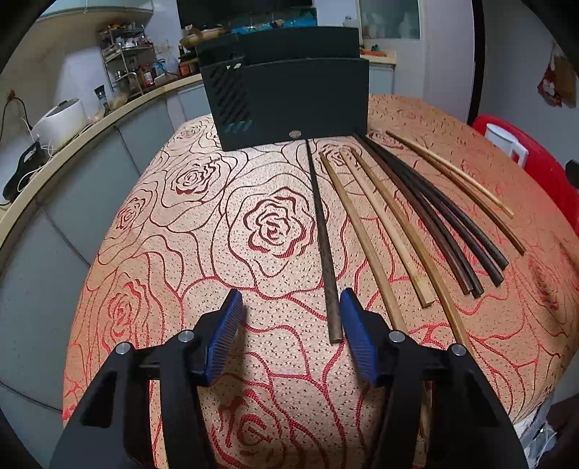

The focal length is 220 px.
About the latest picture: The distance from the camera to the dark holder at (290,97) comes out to 24 cm.
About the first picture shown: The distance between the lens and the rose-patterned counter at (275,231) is 17 cm.
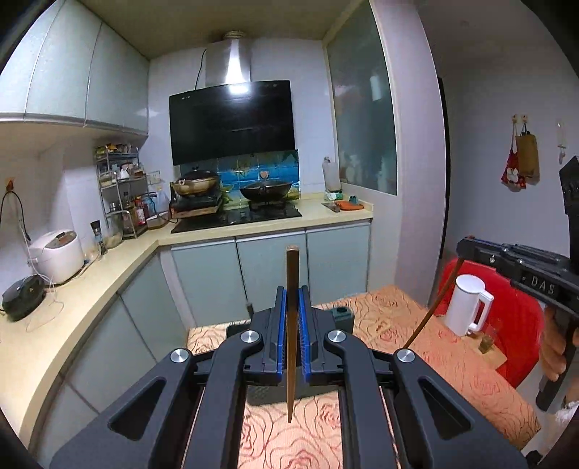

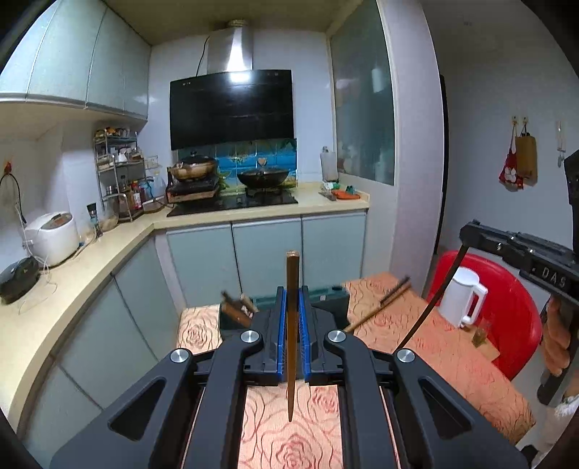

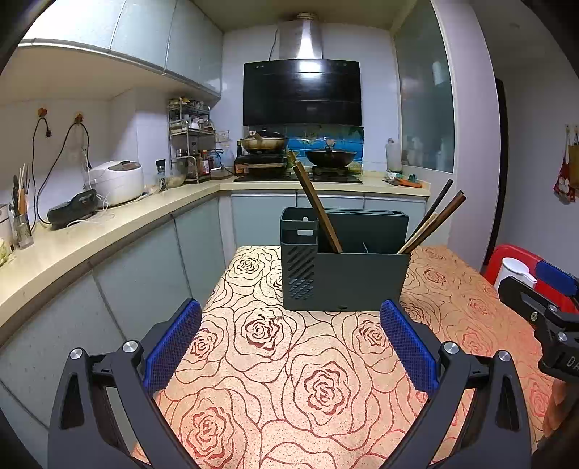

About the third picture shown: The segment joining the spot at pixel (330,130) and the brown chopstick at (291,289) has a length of 169 cm.
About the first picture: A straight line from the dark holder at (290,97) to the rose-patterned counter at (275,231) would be 18 cm long.
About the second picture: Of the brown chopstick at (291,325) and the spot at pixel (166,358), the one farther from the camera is the brown chopstick at (291,325).
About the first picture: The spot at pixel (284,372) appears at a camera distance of 10 cm.
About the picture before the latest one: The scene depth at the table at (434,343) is 39 cm.
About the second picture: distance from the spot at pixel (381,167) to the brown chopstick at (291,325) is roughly 111 cm
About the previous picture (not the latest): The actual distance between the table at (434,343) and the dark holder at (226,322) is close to 45 cm.
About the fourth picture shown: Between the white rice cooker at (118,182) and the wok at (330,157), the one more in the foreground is the white rice cooker.
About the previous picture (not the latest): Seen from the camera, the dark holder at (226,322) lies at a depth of 32 cm.
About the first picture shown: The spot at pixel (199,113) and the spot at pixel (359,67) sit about 104 cm from each other.
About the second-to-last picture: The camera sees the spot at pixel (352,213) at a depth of 121 cm.
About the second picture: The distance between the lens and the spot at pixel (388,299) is 62 cm.
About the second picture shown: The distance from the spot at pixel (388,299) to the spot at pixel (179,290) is 110 cm.
